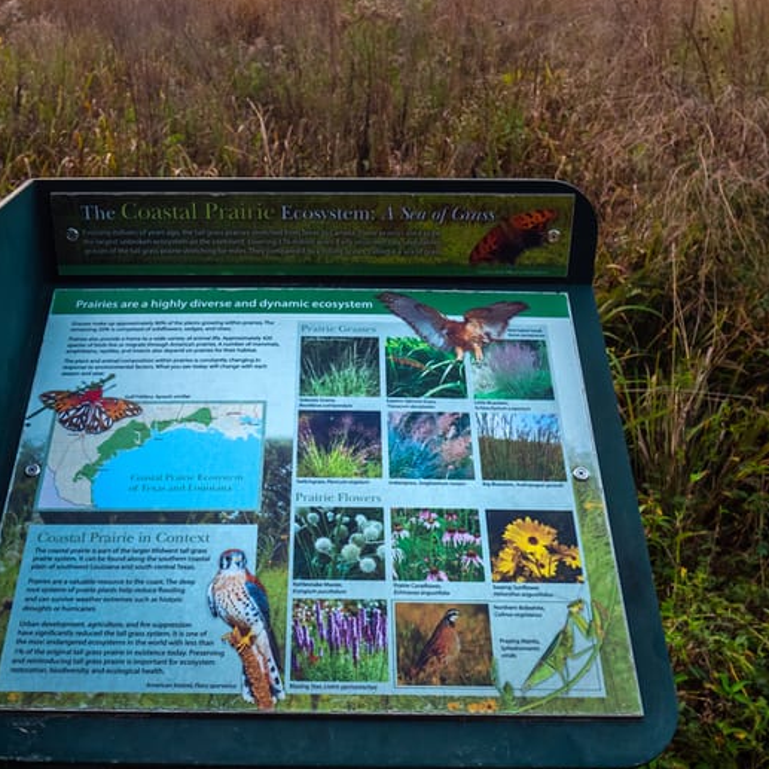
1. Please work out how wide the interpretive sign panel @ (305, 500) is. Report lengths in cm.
I'd say 65.0 cm.
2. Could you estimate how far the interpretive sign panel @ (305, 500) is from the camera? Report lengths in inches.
Close to 46.1 in.
